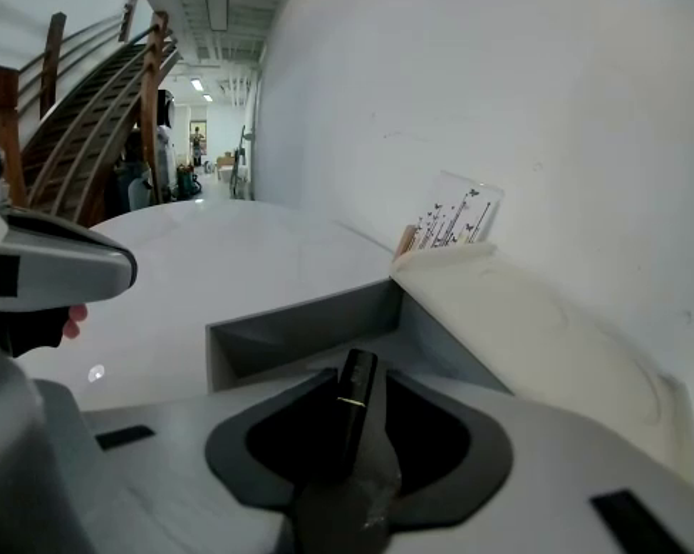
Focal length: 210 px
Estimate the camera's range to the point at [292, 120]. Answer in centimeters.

80.3 cm.

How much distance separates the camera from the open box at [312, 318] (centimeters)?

It's roughly 13.5 cm from the lens.

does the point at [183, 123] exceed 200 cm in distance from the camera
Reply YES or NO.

YES

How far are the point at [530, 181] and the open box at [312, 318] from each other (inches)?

It comes to 8.9 in.

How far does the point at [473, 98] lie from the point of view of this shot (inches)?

It's about 6.9 in away.

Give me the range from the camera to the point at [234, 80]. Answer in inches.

It's roughly 104.1 in from the lens.

